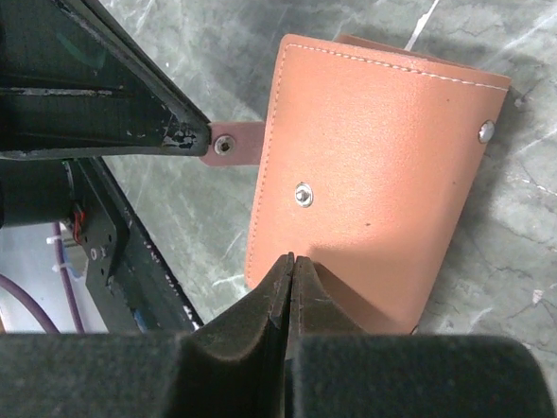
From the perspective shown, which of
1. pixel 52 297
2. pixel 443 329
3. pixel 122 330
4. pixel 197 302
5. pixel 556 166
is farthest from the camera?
pixel 52 297

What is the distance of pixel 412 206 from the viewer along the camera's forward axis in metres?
0.120

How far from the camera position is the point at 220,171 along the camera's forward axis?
23.4cm

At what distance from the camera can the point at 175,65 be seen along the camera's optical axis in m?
0.256

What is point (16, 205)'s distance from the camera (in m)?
0.344

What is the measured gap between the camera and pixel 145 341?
0.111 ft

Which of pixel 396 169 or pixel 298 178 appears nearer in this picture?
pixel 396 169

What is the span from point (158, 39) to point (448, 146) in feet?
0.720

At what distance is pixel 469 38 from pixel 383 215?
2.46 inches

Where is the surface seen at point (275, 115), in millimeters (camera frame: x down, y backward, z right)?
(-34, -152, -1)

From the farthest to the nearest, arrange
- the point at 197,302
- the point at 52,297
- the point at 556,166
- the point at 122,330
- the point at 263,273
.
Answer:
1. the point at 52,297
2. the point at 122,330
3. the point at 197,302
4. the point at 263,273
5. the point at 556,166

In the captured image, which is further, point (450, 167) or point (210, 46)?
point (210, 46)

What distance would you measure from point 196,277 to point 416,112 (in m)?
0.194

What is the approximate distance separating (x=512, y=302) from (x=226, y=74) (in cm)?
17.2

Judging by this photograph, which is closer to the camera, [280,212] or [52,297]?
[280,212]

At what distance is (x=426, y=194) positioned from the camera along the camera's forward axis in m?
0.117

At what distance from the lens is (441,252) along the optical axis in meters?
0.125

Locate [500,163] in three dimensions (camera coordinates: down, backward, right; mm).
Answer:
(-14, -123, 69)

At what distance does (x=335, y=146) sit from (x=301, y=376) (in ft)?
0.358

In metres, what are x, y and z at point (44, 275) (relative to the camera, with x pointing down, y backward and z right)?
(0.083, -0.526, -0.287)

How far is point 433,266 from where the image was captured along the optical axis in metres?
0.126

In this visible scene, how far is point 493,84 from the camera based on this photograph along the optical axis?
10.5cm

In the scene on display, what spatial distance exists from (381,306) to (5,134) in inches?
5.70
